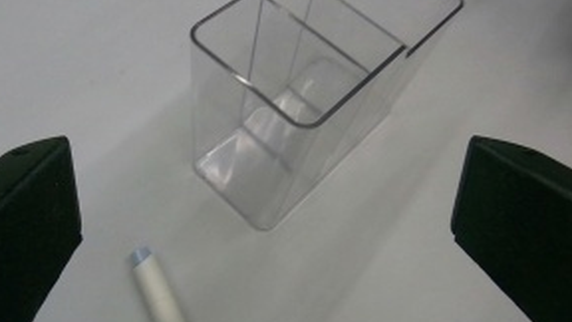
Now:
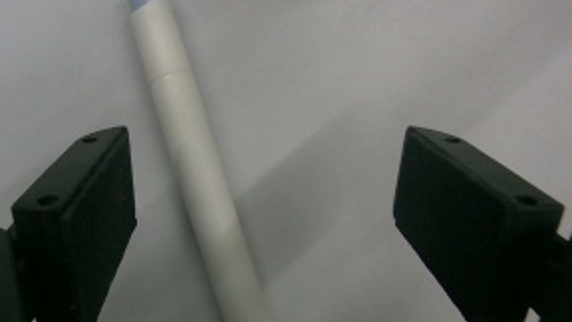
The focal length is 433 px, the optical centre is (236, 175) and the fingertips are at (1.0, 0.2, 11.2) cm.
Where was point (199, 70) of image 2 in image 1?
[183, 306]
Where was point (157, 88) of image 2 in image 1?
[154, 308]
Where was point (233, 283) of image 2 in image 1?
out of view
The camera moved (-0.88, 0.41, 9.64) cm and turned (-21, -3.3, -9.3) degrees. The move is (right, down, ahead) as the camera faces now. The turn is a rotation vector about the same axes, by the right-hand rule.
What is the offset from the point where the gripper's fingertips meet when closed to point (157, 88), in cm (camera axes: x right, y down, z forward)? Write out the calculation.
Match in image 1: (154, 308)
Lens distortion: small
Corrected for the turn = (154, 308) rotated by (21, 3.3, 9.3) degrees = (175, 133)
Shift in y = 133 − 88 = 45 px
Pixels from centre = 133 − 175 = -42 px
Depth = (focal length × move down − pixels from centre × move ahead) ÷ shift = (433 × 0.41 − (-42) × 9.64) ÷ 45 = (177.53 − (-404.88)) ÷ 45 = 582.41 ÷ 45 = 12.9 cm
Right of the camera = (x − centre x) × depth ÷ focal length = (157 − 236) × 12.9 ÷ 433 = -2.4 cm
Down from the camera = (y − centre y) × depth ÷ focal length = (88 − 175) × 12.9 ÷ 433 = -2.6 cm
Offset = (right, down, depth) − fingertips = (-2.4, -2.6, 12.9) − (1.0, 0.2, 11.2) = (-3.4, -2.8, 1.7) cm
Would closing now pinch that exact spot? no
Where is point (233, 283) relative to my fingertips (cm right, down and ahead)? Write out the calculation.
Match in image 1: out of view, so can't triangulate
Depth ≈ 11.7 cm
Right of the camera = (x − centre x) × depth ÷ focal length = (233 − 236) × 11.7 ÷ 433 = -0.1 cm
Down from the camera = (y − centre y) × depth ÷ focal length = (283 − 175) × 11.7 ÷ 433 = 2.9 cm
Offset = (right, down, depth) − fingertips = (-0.1, 2.9, 11.7) − (1.0, 0.2, 11.2) = (-1.1, 2.7, 0.5) cm
Would closing now pinch that exact spot? no
